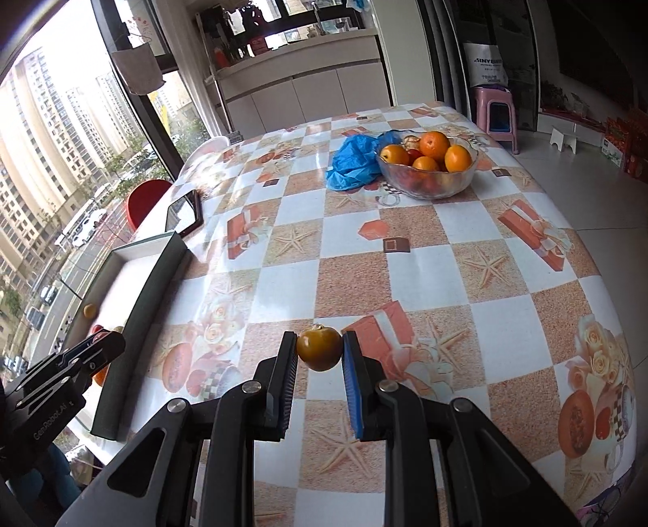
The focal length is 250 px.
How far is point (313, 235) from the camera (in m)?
0.267
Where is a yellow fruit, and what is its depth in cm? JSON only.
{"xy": [320, 346], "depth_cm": 10.6}
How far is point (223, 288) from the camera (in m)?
0.254
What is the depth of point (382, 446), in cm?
12.6
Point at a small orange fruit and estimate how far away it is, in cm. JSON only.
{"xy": [457, 158], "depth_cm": 21.7}
